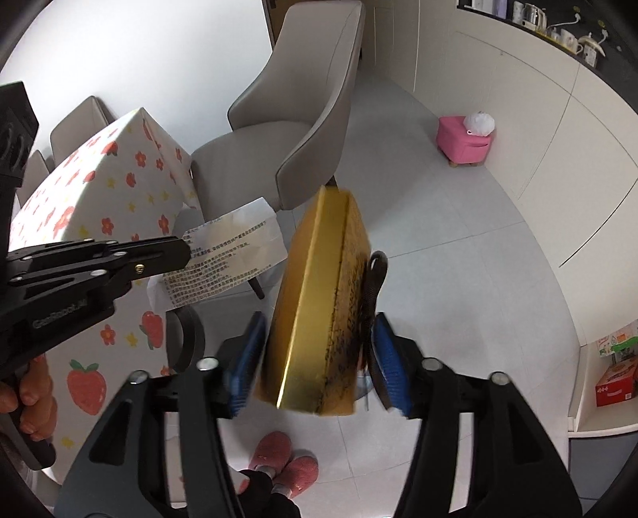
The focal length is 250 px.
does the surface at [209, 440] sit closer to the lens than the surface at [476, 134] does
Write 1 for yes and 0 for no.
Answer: 1
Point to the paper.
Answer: [231, 255]
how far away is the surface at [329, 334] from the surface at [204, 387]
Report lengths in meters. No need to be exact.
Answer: 0.05 metres
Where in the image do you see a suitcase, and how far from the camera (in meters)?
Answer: not in this picture
